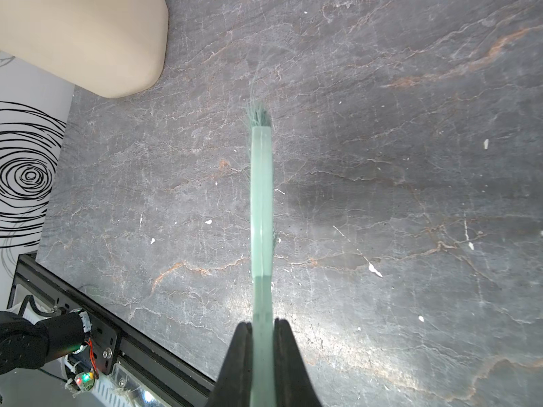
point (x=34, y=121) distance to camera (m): 0.521
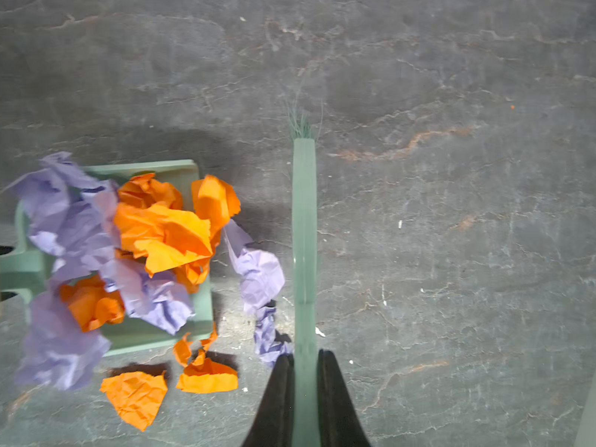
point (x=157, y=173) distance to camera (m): 0.227
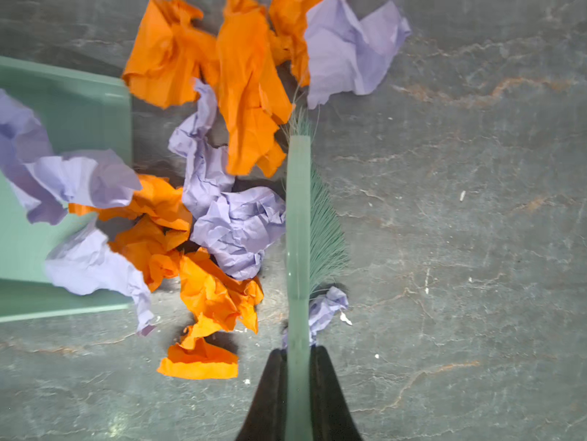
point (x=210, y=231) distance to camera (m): 0.180
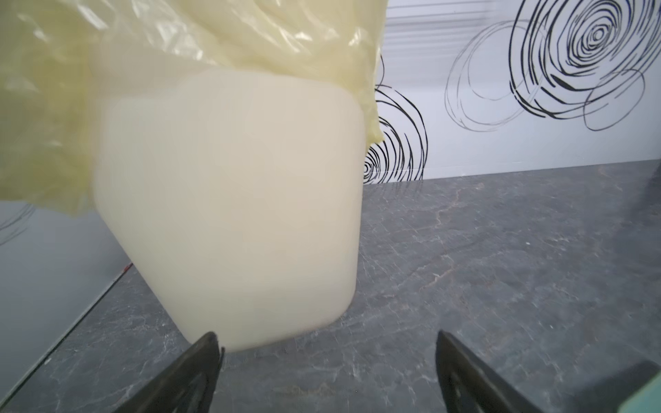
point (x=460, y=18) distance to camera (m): 0.430
